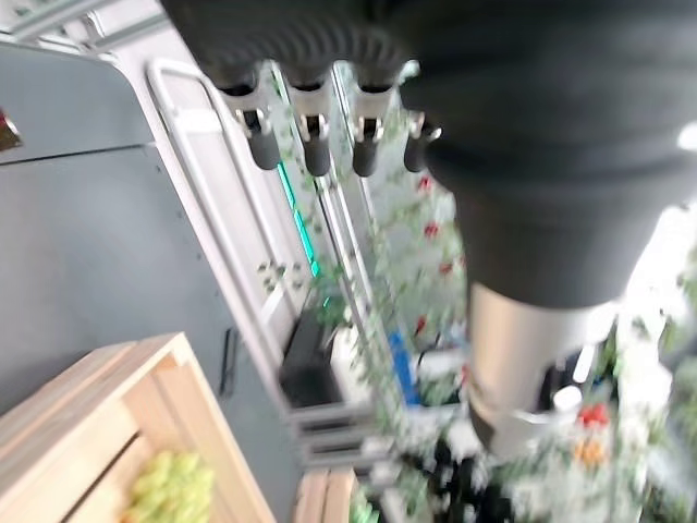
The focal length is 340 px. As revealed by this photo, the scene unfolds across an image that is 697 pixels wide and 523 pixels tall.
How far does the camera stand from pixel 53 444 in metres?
0.27

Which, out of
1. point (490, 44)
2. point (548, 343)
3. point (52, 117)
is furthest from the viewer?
point (52, 117)

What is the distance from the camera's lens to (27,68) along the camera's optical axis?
17.54 inches

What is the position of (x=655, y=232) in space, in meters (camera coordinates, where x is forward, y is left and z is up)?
(0.062, -0.055, 0.009)

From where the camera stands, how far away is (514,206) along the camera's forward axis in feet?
0.20

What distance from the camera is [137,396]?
1.446ft

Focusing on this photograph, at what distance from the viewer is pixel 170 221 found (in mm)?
656

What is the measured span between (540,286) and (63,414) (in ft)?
1.34

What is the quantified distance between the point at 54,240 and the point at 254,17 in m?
0.53

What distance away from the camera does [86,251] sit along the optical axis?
1.576 feet

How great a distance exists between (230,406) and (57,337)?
35.1cm

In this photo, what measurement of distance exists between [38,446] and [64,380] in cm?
13.4

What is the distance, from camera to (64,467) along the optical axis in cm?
37.2

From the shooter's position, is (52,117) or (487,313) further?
(52,117)

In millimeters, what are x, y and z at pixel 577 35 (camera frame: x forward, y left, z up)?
(42, -27, 30)

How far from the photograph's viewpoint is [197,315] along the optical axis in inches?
26.54

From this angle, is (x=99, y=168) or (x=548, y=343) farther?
(x=99, y=168)

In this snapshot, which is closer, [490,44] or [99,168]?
[490,44]

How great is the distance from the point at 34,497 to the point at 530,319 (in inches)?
19.37

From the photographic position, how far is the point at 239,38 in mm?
66

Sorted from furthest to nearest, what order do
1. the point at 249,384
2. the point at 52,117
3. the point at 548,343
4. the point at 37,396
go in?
the point at 249,384 > the point at 52,117 > the point at 37,396 > the point at 548,343

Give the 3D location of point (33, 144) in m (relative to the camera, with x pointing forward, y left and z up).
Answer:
(0.434, 0.416, 0.176)

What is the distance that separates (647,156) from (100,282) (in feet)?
1.98
